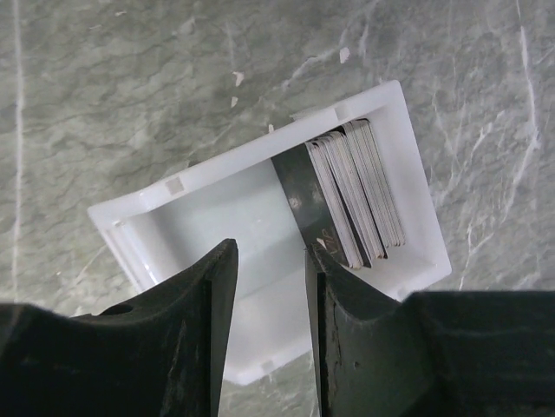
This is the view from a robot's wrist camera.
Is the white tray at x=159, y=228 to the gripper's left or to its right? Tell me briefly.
Going by the photo, left.
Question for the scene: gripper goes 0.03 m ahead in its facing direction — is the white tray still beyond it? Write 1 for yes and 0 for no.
1
